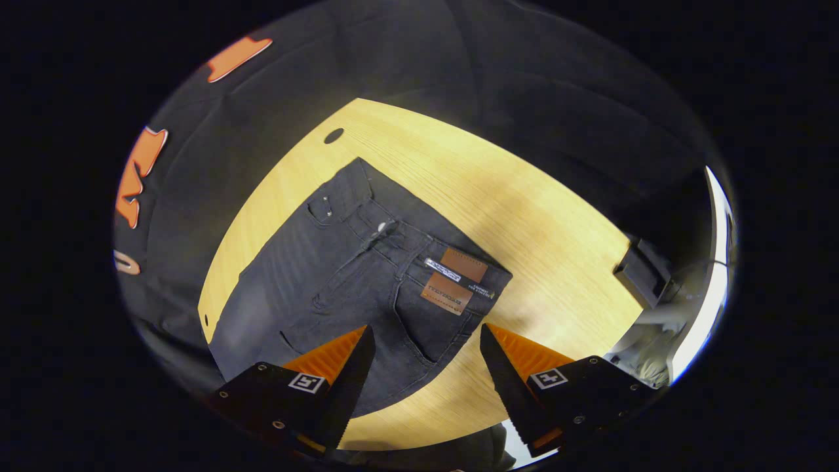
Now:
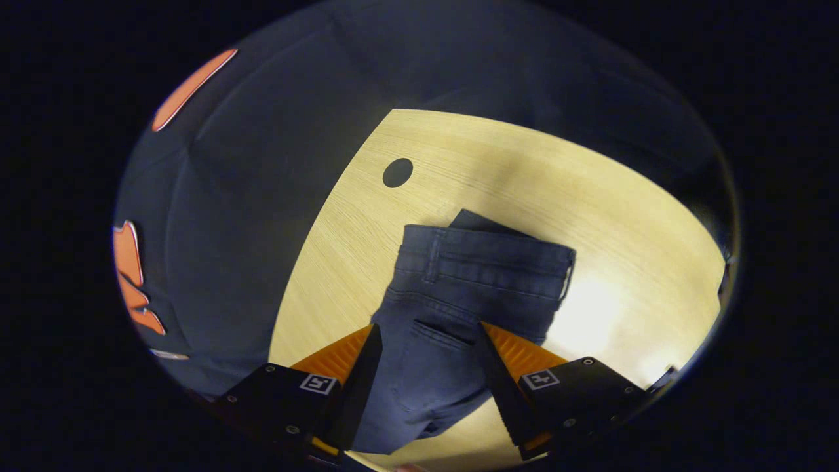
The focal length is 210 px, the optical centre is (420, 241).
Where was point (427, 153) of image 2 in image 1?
[355, 126]
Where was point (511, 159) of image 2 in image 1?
[394, 131]
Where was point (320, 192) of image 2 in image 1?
[288, 145]
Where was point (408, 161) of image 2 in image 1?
[342, 130]
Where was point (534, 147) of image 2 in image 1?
[413, 124]
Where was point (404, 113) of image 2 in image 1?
[362, 100]
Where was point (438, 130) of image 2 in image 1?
[370, 113]
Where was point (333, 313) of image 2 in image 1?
[260, 220]
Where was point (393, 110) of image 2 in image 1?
[357, 98]
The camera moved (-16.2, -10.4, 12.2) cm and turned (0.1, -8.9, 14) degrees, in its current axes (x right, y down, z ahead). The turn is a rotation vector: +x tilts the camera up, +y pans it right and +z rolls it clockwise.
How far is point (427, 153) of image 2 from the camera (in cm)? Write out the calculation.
In image 1: (355, 126)
Lens distortion: too large to triangulate
Depth by eye: about 29.3 cm
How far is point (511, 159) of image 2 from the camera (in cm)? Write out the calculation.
In image 1: (394, 131)
Lens distortion: too large to triangulate
Depth by eye: about 22.4 cm
